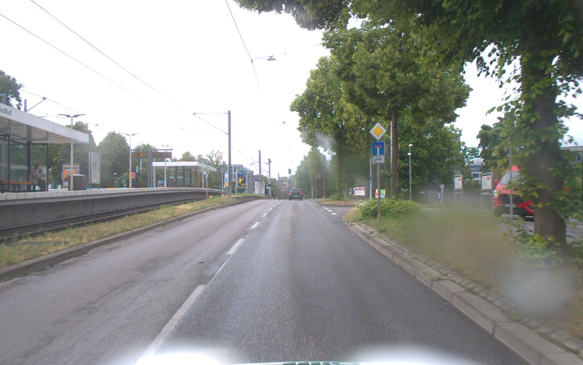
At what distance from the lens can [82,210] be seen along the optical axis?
23.4 metres

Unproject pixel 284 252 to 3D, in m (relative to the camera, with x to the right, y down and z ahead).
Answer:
(-0.26, 1.51, 10.59)

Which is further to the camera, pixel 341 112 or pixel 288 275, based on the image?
pixel 341 112

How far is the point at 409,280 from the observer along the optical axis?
784cm

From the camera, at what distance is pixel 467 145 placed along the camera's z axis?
217 ft

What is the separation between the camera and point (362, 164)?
201 ft

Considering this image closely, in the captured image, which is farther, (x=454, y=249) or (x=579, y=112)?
(x=454, y=249)

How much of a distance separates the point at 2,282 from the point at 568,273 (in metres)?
8.01

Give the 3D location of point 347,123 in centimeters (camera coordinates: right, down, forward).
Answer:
(382, -398, 3657)

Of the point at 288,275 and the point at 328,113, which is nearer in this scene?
the point at 288,275

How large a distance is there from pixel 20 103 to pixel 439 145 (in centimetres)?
4686

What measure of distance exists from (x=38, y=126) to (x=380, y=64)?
42.2 ft

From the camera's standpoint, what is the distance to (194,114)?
4234cm

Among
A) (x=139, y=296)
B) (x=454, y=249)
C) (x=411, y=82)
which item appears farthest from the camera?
(x=411, y=82)

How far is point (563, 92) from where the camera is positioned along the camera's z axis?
21.5 feet

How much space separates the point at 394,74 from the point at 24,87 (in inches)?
1975

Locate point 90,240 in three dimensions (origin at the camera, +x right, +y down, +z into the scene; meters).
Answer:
(-4.91, 1.38, 11.71)

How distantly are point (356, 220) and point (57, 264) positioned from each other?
35.5 feet

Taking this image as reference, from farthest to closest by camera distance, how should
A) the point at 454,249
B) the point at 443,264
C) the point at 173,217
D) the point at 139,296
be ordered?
1. the point at 173,217
2. the point at 454,249
3. the point at 443,264
4. the point at 139,296

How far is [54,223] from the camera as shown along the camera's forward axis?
1743cm

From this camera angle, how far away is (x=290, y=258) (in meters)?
9.85

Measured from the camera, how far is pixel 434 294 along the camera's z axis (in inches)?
266

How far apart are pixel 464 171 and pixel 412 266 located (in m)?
58.4
